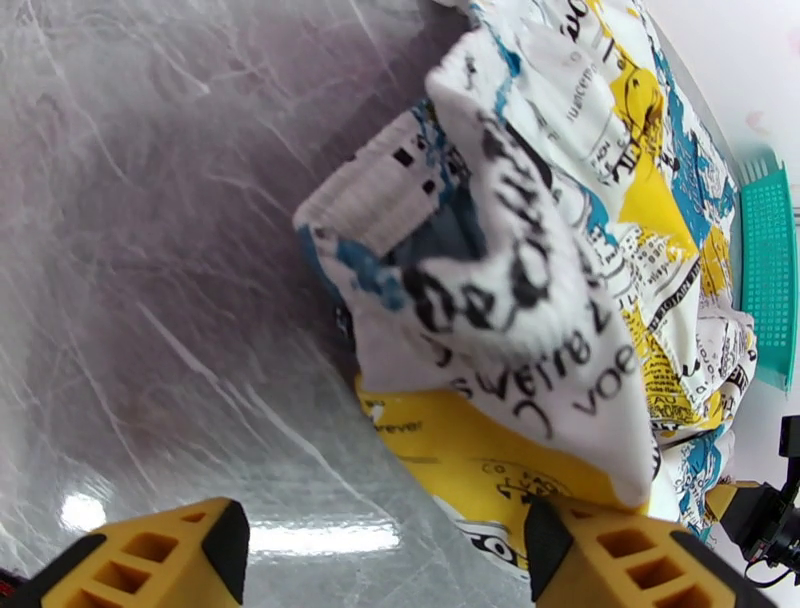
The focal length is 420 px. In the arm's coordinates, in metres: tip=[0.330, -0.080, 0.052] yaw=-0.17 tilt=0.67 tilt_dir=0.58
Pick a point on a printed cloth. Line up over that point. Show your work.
Printed cloth: at (518, 250)
Going straight down, the gripper lands at: (323, 458)
Offset right in the image ~ -0.002 m
Offset up in the image ~ 0.059 m
Image right, in the arm's axes = (cos(yaw), sin(yaw)) = (cos(-0.17), sin(-0.17)) = (0.986, -0.169)
Image up, in the arm's axes = (-sin(yaw), cos(yaw)) = (0.169, 0.986)
Move = offset right * image right + offset up * image up = -0.002 * (0.986, -0.169) + 0.059 * (0.169, 0.986) = (0.008, 0.059) m
New position = tip + move = (0.330, -0.080) + (0.008, 0.059) = (0.338, -0.021) m
Length of the move = sqrt(0.008**2 + 0.059**2) = 0.060 m
Lined up before moving (within 0.02 m)? 0.060 >= 0.02, so no
